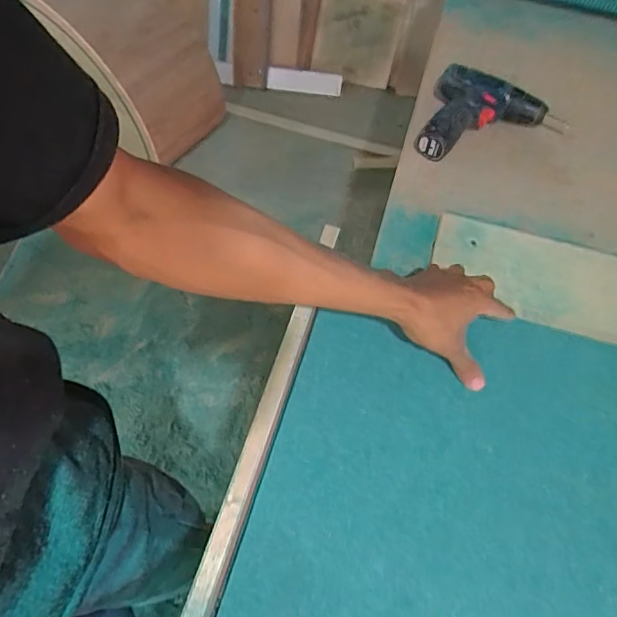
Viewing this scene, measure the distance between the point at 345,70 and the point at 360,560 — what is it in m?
1.922

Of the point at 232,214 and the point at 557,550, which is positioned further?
the point at 557,550

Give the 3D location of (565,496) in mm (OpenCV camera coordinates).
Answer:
(239, 175, 462)

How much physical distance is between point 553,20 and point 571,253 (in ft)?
1.693

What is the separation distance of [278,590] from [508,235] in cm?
49.1

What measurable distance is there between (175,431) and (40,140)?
3.775ft

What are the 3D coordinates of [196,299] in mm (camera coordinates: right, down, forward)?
(-346, -27, 1529)

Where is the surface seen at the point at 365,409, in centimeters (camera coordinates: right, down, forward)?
(5.7, 10.1, 49.7)

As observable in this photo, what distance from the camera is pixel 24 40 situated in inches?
9.54

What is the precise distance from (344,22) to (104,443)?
1.901 meters

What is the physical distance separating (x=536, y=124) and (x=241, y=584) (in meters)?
0.707

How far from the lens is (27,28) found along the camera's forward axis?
24.7 centimetres

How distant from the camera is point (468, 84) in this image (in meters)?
0.728

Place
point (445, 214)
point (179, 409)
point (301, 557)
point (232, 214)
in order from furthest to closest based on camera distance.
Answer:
point (179, 409) > point (445, 214) > point (301, 557) > point (232, 214)

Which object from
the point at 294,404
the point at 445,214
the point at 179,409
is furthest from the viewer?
the point at 179,409

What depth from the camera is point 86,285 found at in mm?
1488

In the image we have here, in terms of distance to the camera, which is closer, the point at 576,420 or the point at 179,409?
the point at 576,420

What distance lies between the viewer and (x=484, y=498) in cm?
45.5

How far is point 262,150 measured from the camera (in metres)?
1.833

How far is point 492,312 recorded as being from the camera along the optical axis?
50.7 centimetres

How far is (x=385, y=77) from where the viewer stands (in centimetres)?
196.3

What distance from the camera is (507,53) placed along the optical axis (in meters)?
0.883

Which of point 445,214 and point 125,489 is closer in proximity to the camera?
point 125,489
